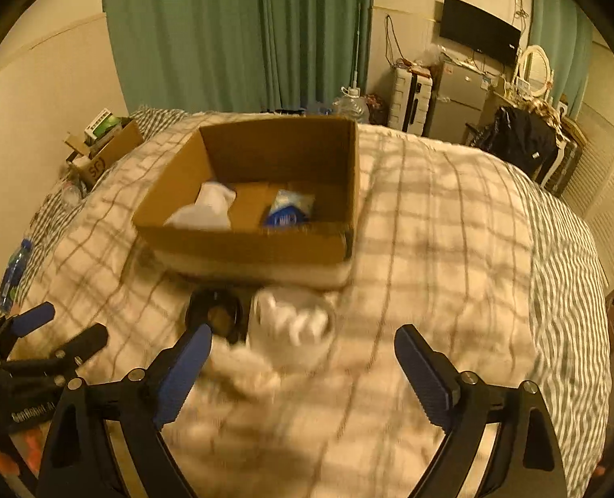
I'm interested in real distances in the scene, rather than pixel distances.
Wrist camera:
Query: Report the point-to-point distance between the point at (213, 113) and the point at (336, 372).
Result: 0.638 m
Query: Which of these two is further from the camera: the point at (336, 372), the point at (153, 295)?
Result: the point at (153, 295)
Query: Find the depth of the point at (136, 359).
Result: 0.216 m
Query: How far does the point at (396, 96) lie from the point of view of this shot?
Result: 1.481 m
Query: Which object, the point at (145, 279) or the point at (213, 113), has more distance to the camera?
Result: the point at (213, 113)
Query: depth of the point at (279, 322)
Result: 0.205 m
